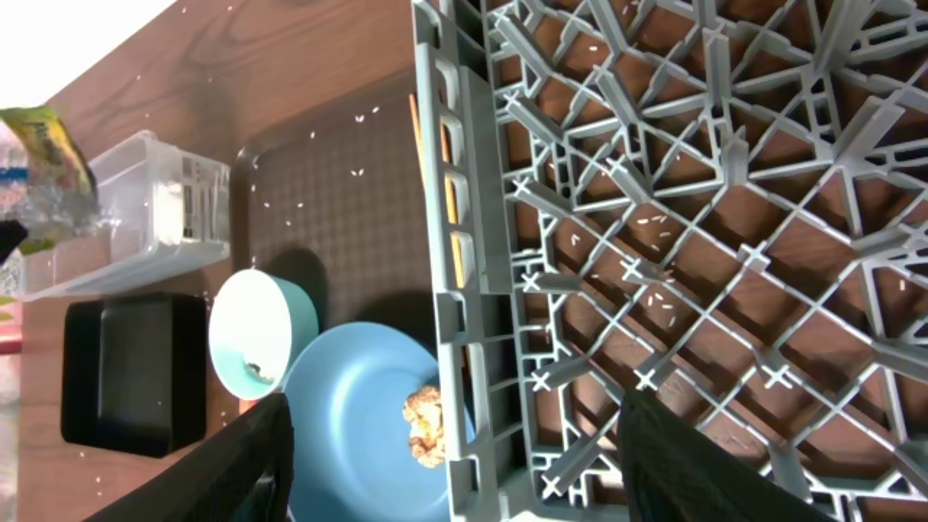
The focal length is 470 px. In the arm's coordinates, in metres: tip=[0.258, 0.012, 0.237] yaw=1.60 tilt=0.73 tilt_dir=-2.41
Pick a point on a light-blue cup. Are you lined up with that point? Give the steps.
Light-blue cup: at (263, 319)
Where the gripper would land if lowered vertically: (646, 347)
Gap right in the image ≈ -0.359 m
Gap up in the image ≈ 0.011 m
Image right, in the arm's axes = (cos(yaw), sin(yaw)) = (cos(1.60), sin(1.60)) = (-0.029, 1.000)
Image up, in the arm's axes = (-sin(yaw), cos(yaw)) = (-1.000, -0.029)
Move = gap right · image right + gap up · image up = -0.359 · (-0.029, 1.000) + 0.011 · (-1.000, -0.029) = (-0.001, -0.359) m
Goal = tip + move = (0.258, 0.012) + (-0.001, -0.359) = (0.257, -0.347) m
Distance to move = √((-0.001)² + (-0.359)²) = 0.359 m
Lined up (within 0.02 m)? 0.359 ≥ 0.02, so no
